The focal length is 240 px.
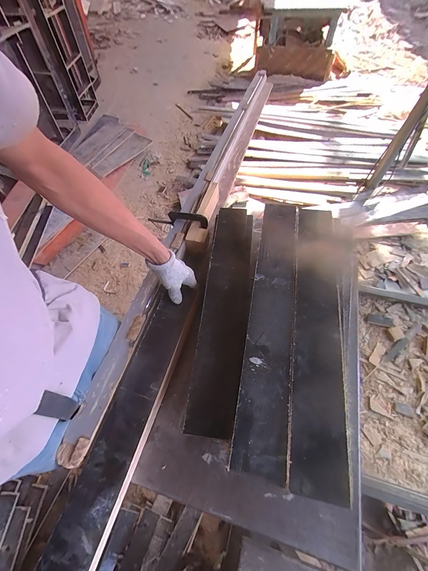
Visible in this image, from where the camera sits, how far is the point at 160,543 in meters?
0.845

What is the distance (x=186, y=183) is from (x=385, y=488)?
211.9 cm

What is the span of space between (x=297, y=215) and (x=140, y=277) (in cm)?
127.3

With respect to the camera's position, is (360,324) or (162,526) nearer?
(360,324)

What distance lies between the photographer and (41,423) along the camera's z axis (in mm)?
349

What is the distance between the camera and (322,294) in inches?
18.75

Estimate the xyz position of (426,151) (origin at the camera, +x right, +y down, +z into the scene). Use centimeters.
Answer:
(150.6, -94.7, 171.1)

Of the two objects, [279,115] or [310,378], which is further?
[279,115]

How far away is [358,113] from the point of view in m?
2.161

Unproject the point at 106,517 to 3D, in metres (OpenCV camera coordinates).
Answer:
(-0.182, 0.393, 0.409)

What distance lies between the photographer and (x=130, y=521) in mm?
862

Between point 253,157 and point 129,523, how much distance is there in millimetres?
2291

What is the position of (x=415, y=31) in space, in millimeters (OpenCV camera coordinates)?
(1265, -1598, 1518)

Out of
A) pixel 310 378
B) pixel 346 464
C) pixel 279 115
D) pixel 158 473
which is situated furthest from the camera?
pixel 279 115

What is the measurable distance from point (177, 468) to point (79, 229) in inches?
70.09

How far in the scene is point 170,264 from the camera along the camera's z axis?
20.84 inches

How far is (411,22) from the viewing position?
1476 millimetres

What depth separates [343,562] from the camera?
0.388 m

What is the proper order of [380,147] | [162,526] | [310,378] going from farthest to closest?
[380,147] > [162,526] > [310,378]

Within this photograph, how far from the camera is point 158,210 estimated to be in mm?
2023

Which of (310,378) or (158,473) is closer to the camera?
(310,378)

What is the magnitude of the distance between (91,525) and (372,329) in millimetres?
761

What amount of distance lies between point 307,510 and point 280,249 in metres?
0.498
